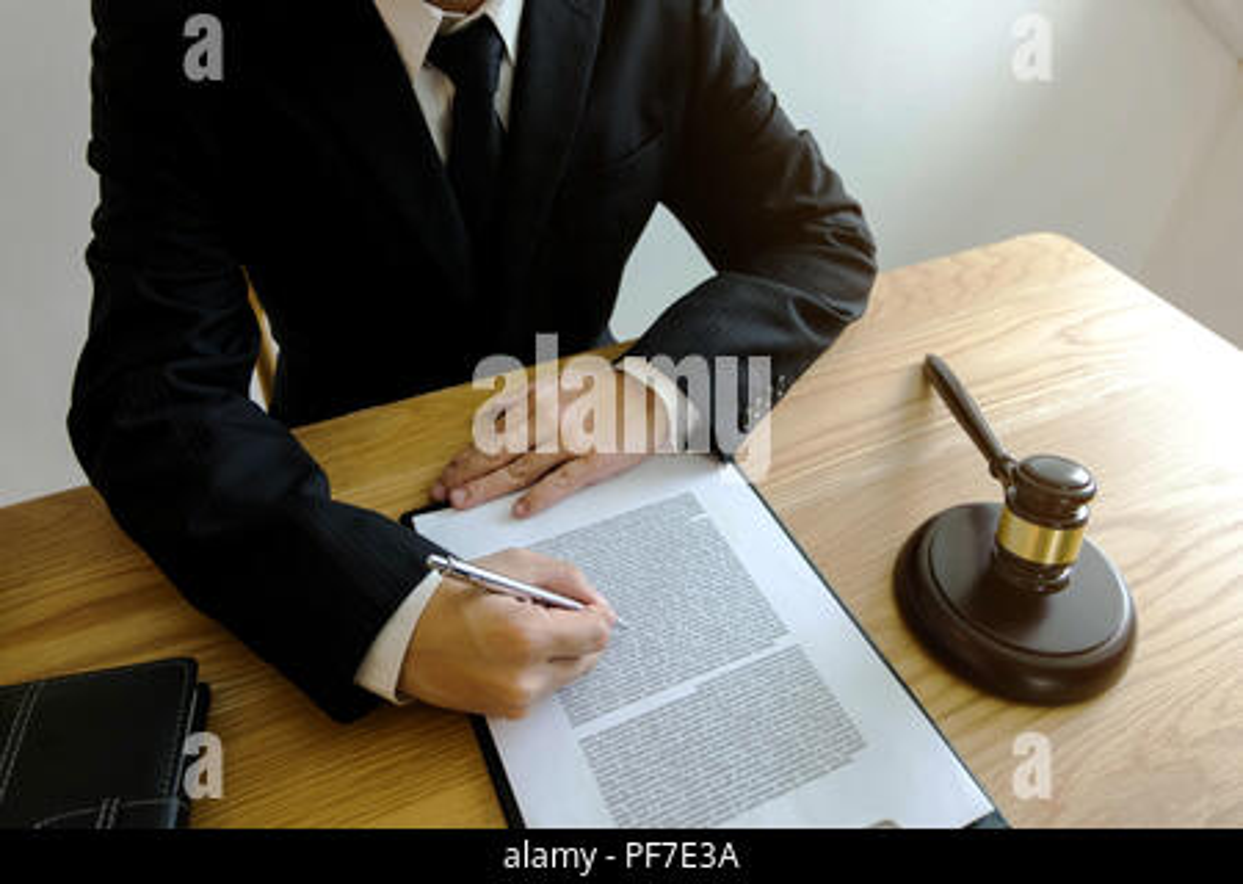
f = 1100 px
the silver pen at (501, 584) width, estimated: 0.9 centimetres.
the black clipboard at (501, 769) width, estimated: 22.1 centimetres.
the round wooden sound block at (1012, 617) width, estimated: 9.2 centimetres.
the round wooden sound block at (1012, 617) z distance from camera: 56.7 centimetres.
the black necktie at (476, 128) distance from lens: 73.7 centimetres.
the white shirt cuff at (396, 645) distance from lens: 56.3 centimetres.
